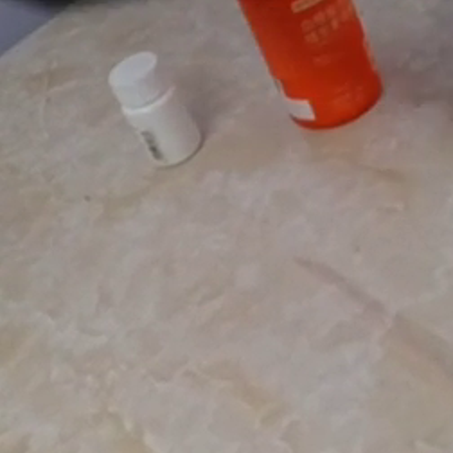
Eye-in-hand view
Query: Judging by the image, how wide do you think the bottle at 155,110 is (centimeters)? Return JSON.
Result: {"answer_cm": 3.0}
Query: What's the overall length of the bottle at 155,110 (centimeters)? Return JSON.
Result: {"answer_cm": 6.4}
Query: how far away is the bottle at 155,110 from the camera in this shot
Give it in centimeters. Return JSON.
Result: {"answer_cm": 47.7}
